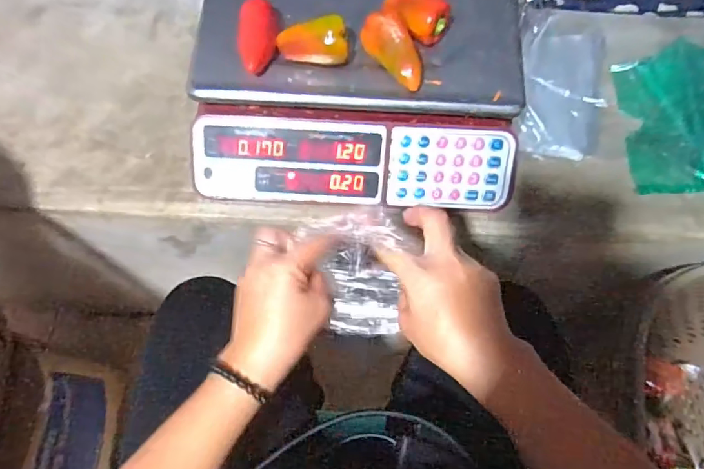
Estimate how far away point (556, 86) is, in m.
0.603
